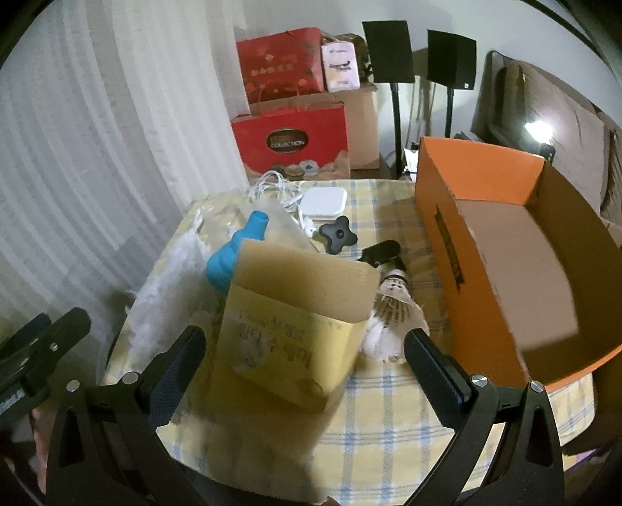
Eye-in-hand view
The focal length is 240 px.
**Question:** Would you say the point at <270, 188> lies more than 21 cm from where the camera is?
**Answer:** yes

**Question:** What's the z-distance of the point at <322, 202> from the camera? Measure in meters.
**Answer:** approx. 0.309 m

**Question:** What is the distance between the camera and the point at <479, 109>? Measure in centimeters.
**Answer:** approx. 69.0 cm

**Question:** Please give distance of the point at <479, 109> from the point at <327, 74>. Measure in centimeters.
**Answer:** approx. 73.0 cm

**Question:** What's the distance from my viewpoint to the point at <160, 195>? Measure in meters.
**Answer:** approx. 0.386 m

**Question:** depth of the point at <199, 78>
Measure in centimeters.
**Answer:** approx. 35.8 cm

